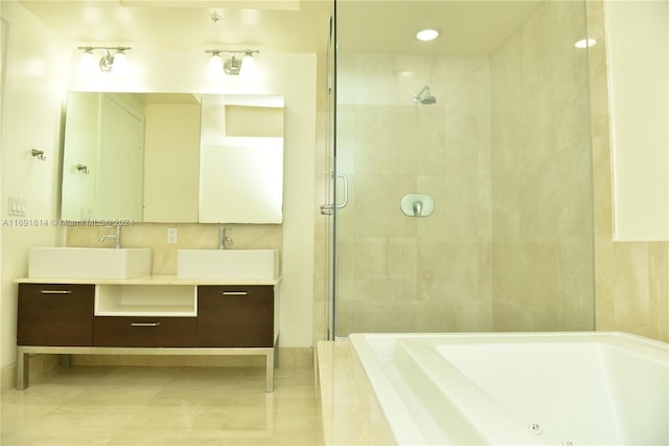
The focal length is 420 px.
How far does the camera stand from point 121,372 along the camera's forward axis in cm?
277

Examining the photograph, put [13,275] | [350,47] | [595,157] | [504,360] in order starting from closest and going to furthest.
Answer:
[504,360], [595,157], [350,47], [13,275]

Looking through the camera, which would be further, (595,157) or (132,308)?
(132,308)

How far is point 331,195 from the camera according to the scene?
2.26 m

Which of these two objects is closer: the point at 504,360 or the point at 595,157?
the point at 504,360

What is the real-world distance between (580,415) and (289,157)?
7.70ft

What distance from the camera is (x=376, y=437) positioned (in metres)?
0.81

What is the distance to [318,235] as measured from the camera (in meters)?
2.99

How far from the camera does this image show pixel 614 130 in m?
1.59

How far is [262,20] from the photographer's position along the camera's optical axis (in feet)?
8.62

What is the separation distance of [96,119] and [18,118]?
512 millimetres

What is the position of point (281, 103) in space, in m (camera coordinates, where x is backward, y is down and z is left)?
(-2.97, -0.86, 0.38)

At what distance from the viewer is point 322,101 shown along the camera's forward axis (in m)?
3.05

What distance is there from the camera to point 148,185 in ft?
9.61

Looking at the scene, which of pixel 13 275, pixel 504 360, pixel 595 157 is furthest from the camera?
pixel 13 275

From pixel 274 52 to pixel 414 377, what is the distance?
8.64 feet

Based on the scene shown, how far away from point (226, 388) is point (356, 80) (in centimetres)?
191

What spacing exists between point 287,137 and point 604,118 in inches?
78.3

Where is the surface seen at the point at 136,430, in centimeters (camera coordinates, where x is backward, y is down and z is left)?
(-190, 94, 90)

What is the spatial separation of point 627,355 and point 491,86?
1.54 metres

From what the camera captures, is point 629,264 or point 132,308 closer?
point 629,264

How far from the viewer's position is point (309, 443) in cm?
181

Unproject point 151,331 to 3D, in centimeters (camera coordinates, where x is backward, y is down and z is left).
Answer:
(-240, 62, 106)
